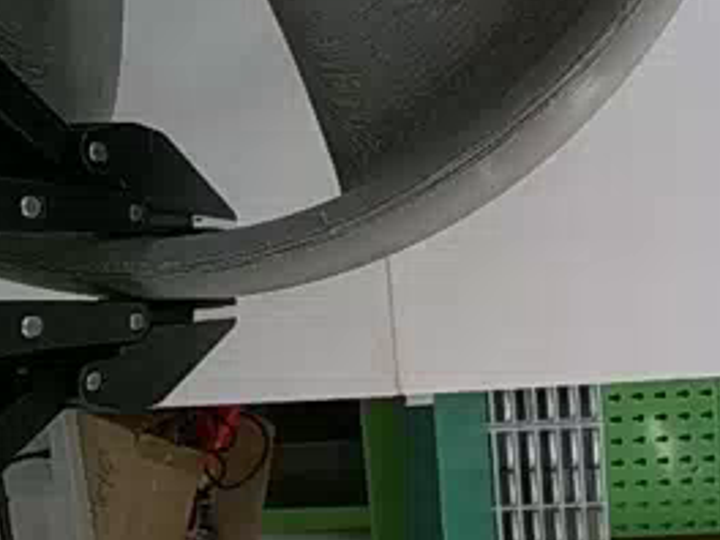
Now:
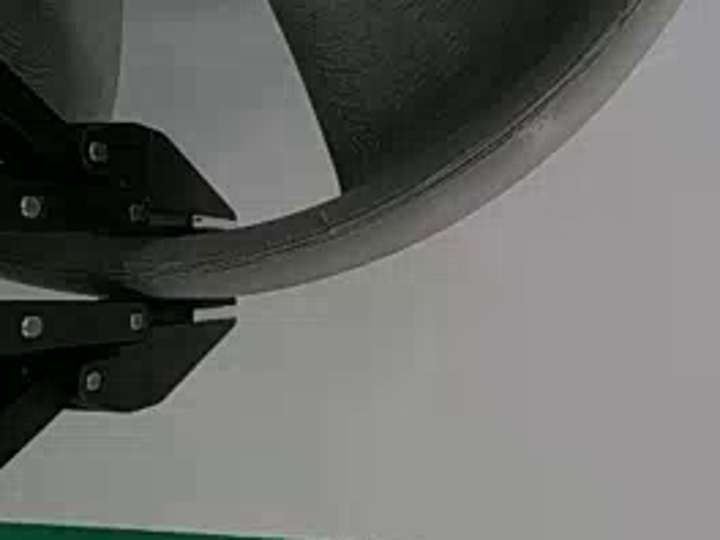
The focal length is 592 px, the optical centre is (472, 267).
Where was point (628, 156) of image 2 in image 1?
out of view
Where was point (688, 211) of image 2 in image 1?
out of view
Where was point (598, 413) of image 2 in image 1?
out of view
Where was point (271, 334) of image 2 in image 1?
[654, 233]
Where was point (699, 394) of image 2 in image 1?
out of view
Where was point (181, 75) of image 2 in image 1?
hidden
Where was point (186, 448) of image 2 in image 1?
[599, 322]
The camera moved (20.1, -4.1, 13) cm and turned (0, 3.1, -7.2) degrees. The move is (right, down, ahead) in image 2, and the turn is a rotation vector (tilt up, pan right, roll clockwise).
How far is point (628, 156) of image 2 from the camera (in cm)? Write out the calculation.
Match in image 1: out of view, so can't triangulate
Depth by eye ≈ 27.4 cm
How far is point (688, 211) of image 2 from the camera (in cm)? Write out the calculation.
Match in image 1: out of view, so can't triangulate
Depth by eye ≈ 27.5 cm
